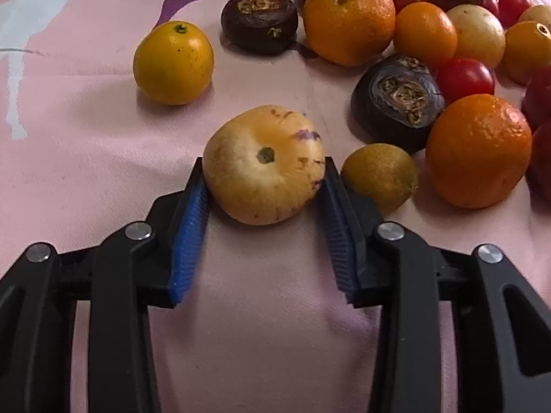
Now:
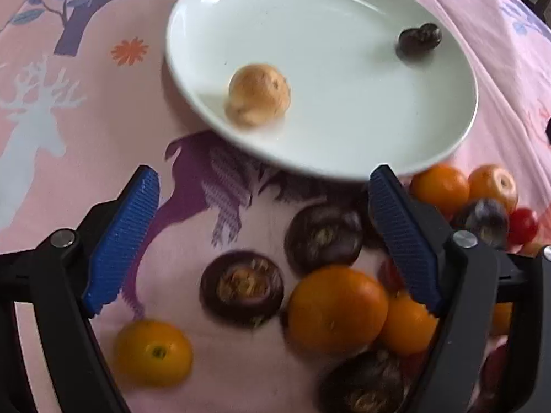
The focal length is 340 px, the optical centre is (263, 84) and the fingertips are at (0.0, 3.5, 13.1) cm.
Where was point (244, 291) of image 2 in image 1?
[260, 7]
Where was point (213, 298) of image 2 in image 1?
[233, 16]
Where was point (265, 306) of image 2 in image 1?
[281, 19]
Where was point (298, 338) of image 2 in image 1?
[317, 41]
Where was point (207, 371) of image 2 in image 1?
[231, 95]
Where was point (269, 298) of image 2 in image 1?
[284, 13]
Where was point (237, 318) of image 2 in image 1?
[257, 50]
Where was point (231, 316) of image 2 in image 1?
[252, 48]
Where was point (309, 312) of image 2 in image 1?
out of view
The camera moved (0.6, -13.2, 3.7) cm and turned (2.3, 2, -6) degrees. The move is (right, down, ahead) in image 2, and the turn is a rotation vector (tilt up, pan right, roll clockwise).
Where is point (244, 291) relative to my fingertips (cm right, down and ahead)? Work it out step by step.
Match in image 1: (260, 7)
Lens distortion: too large to triangulate
Depth by eye ≈ 14.0 cm
Right of the camera ≈ -0.9 cm
Down from the camera ≈ 9.9 cm
From the fingertips = (right, down, depth) − fingertips = (-0.9, 9.9, 14.0) − (0.0, 3.5, 13.1) = (-0.9, 6.4, 0.9) cm
If I closed now, would that point be between the fingertips? no
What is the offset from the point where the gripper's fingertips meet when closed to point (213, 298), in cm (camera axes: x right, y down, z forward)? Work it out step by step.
Match in image 1: (233, 16)
Lens distortion: too large to triangulate
Depth by eye ≈ 13.7 cm
Right of the camera ≈ -2.3 cm
Down from the camera ≈ 10.2 cm
From the fingertips = (right, down, depth) − fingertips = (-2.3, 10.2, 13.7) − (0.0, 3.5, 13.1) = (-2.3, 6.7, 0.6) cm
If I closed now, would that point be between the fingertips? no
